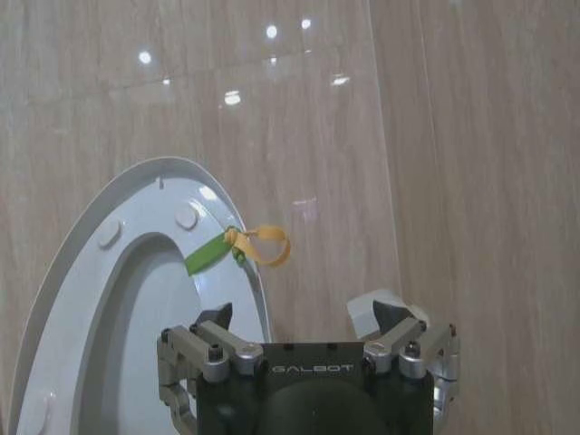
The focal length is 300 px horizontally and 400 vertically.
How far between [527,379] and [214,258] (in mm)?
420

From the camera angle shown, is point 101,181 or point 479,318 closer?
point 479,318

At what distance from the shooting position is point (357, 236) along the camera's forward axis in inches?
27.71

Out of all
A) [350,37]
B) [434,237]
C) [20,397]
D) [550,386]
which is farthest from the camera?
[350,37]

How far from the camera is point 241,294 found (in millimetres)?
406

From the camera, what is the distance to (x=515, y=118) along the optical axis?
34.6 centimetres

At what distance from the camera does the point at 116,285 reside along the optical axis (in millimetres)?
466

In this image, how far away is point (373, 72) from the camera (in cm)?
73.3

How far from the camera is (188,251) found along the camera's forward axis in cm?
43.3

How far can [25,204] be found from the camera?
2.466 feet

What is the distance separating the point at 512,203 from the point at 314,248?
16.46 inches

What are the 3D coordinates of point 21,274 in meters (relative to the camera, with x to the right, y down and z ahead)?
(-0.691, 0.103, 0.737)

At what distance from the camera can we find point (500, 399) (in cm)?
41.4

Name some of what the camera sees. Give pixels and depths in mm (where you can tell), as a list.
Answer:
- lid (135, 272): 480 mm
- band (244, 246)

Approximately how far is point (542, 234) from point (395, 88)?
0.441 m

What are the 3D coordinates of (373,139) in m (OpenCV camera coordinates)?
(0.195, -0.149, 0.719)

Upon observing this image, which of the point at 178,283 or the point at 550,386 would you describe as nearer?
the point at 550,386

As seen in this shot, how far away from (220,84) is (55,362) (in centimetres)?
54.9
